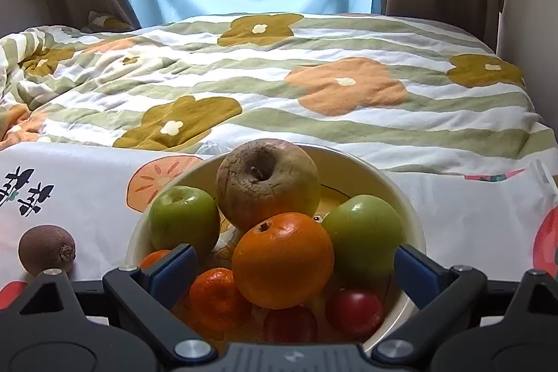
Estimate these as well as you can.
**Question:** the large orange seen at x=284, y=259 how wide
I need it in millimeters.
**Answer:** 57

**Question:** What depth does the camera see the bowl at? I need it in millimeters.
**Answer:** 277

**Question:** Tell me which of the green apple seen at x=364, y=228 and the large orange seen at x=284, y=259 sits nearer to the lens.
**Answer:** large orange

